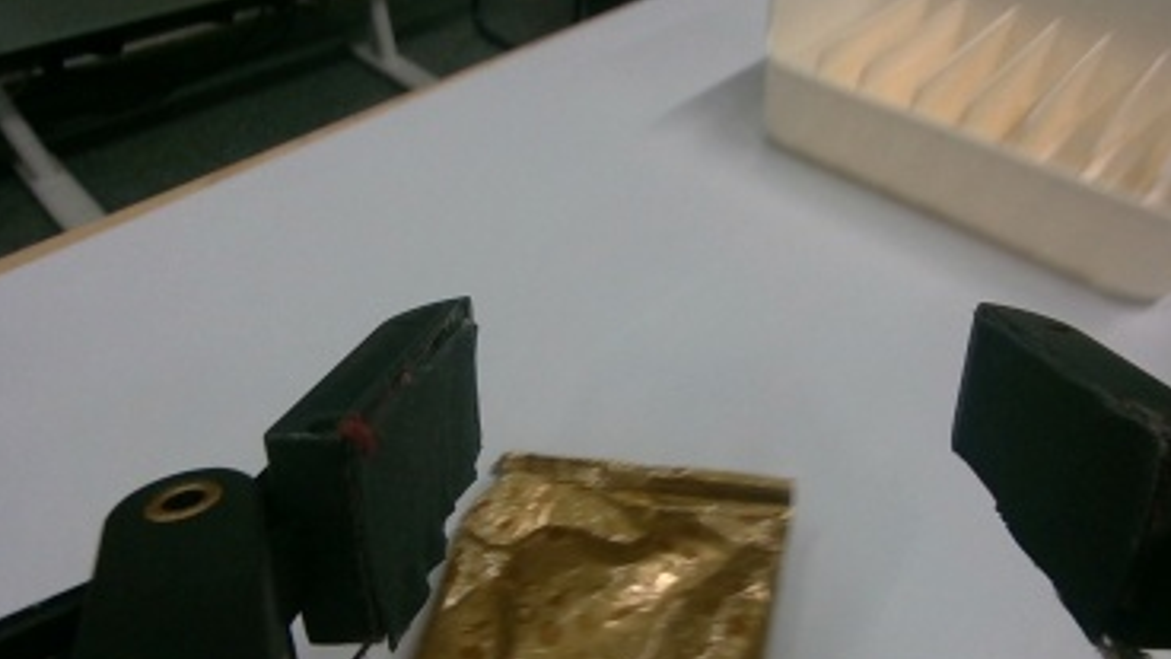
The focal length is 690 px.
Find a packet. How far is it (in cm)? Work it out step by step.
Location: (618, 593)
Edges: (443, 579), (778, 579)
Size in pixels = 778 − 443 = 335 px
True size ≈ 8.9 cm
Depth = focal length × true size / size in pixels = 690 × 8.9 / 335 = 18.3 cm
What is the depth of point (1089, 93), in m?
0.336
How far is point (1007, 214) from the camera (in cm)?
31.3
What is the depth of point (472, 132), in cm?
38.0
